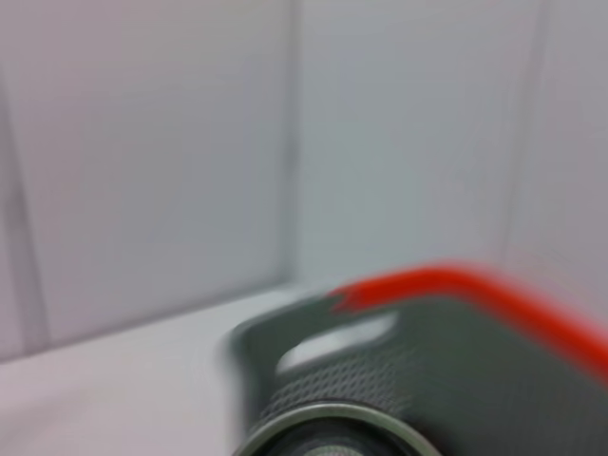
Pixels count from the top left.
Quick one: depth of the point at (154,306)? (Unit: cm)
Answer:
around 84.6 centimeters
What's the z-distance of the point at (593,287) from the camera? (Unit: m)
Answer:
around 0.458 meters
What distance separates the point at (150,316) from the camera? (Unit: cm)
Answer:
around 84.7 centimeters
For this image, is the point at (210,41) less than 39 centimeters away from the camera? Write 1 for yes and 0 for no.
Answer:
0
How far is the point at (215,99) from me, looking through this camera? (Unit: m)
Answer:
around 0.771 meters
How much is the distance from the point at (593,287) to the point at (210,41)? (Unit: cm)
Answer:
around 53.2 centimeters
